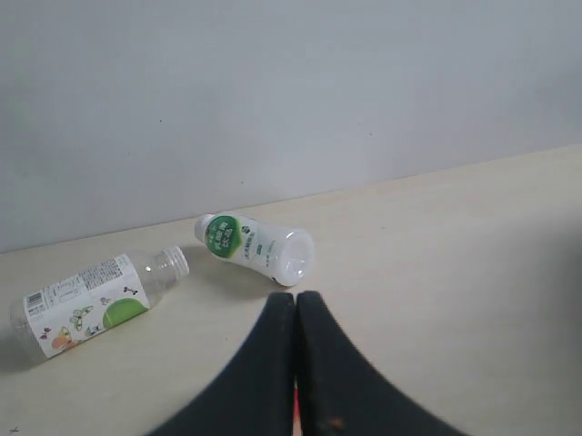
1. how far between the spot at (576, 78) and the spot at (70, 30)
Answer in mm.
686 mm
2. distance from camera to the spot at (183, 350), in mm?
445 mm
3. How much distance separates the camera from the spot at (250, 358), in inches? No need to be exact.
3 in
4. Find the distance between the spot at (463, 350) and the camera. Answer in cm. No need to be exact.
37 cm
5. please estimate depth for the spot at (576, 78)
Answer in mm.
624 mm
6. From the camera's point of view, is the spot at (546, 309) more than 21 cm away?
yes
